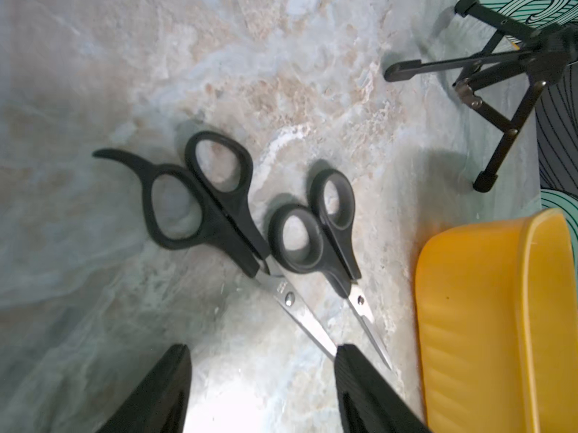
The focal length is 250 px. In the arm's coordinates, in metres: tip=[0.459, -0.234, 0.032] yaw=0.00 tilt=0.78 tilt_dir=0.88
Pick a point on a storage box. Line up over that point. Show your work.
Storage box: at (479, 320)
Spot straight below the gripper: (239, 340)
Offset right in the picture ≈ 0.143 m
Offset up in the picture ≈ -0.003 m
Picture right, in the arm's axes = (cos(yaw), sin(yaw)) = (cos(0.00), sin(0.00)) = (1.000, 0.000)
Picture up, in the arm's axes = (-sin(yaw), cos(yaw)) = (0.000, 1.000)
Move = offset right × picture right + offset up × picture up = 0.143 × (1.000, 0.000) + (-0.003) × (0.000, 1.000) = (0.143, -0.003) m
New position = tip + move = (0.459, -0.234) + (0.143, -0.003) = (0.602, -0.237) m
Length of the move = √(0.143² + (-0.003)²) = 0.143 m
Already lined up (within 0.02 m)? 0.143 ≥ 0.02, so no
